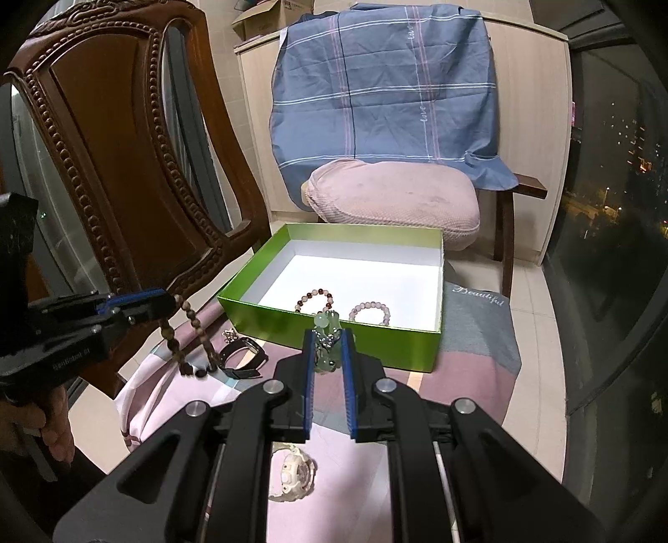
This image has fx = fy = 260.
**Question:** Could you figure out which of the pink pillow and the surface at (206, 206) is farther away? Tell me briefly.
**Answer:** The surface at (206, 206) is the farther one.

**Question:** How far away does the surface at (373, 227) sit from the point where this was shot? Roughly is fine. Tell me briefly.
**Answer:** It's about 16 inches away.

**Question:** Let me check the distance from the surface at (484, 152) to the carved wooden chair at pixel (125, 167). Roughly is fine. Tell me briefly.
**Answer:** My estimate is 41 inches.

**Question:** Depth reading at the surface at (471, 188)? Roughly is fine. Tell me briefly.
**Answer:** The camera is 21 inches from the surface at (471, 188).

